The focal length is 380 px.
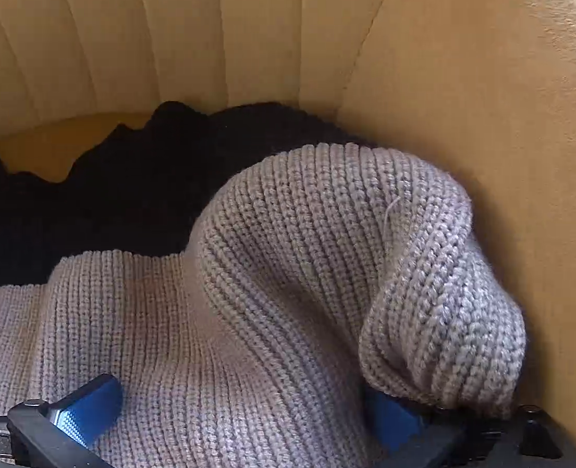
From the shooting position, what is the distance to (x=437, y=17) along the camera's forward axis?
0.117 m

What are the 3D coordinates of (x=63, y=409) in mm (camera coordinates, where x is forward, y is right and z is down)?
(75, -54, 42)

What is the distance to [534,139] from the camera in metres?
0.095

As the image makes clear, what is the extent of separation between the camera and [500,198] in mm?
105

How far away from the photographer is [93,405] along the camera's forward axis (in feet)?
0.292

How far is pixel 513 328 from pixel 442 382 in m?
0.020

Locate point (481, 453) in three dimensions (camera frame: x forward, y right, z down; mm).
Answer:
(67, 44, 46)

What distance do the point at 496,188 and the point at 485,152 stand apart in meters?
0.012

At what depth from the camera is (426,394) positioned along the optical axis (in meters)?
0.082

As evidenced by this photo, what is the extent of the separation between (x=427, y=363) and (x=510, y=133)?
7.4cm

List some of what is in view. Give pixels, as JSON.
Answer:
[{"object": "knit", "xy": [442, 316]}]

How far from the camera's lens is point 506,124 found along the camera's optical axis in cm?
10.3

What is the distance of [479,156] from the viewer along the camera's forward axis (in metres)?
0.112

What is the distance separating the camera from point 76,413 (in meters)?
0.079

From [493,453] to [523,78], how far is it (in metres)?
0.102
